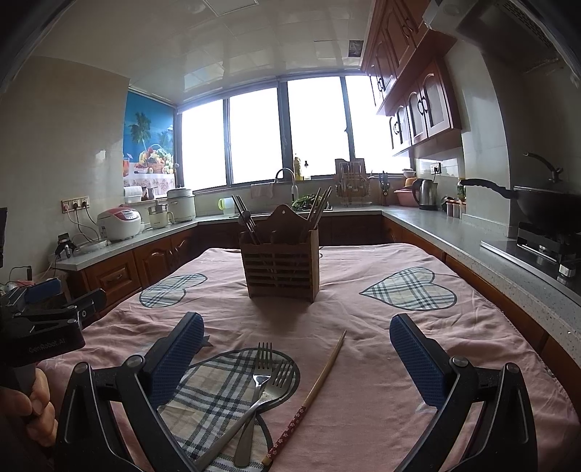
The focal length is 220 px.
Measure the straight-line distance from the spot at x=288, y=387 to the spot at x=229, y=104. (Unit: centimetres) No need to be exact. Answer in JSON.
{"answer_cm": 278}
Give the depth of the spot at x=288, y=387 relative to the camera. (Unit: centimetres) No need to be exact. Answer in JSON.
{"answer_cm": 22}
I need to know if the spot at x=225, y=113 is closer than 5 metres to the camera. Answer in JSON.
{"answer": true}
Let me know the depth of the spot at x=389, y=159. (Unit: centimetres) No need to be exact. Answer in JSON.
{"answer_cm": 203}
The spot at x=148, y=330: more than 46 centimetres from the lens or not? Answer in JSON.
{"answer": false}
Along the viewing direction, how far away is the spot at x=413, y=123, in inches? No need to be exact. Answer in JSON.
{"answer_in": 49}
